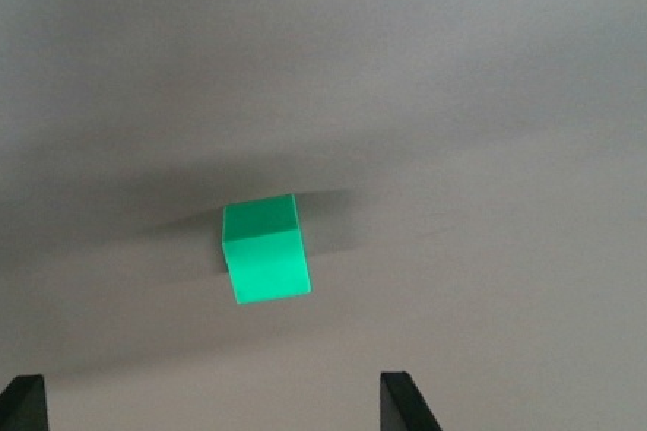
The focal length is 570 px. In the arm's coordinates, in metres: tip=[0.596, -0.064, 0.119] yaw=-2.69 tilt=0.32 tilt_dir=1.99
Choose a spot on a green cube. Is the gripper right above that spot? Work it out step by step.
Green cube: at (263, 240)
Going straight down, the gripper lands at: (229, 184)
Error right in the image ≈ 0.016 m
Error up in the image ≈ -0.012 m
Image right, in the arm's axes = (cos(yaw), sin(yaw)) = (cos(-2.69), sin(-2.69)) = (-0.900, -0.436)
Image up, in the arm's axes = (-sin(yaw), cos(yaw)) = (0.436, -0.900)
Move = error right × image right + error up × image up = 0.016 × (-0.900, -0.436) + (-0.012) × (0.436, -0.900) = (-0.020, 0.004) m
Target = tip + move = (0.596, -0.064) + (-0.020, 0.004) = (0.576, -0.060) m
Distance to move = √((-0.020)² + 0.004²) = 0.02040 m
Lined up (within 0.02 m)? 0.02040 ≥ 0.02, so no
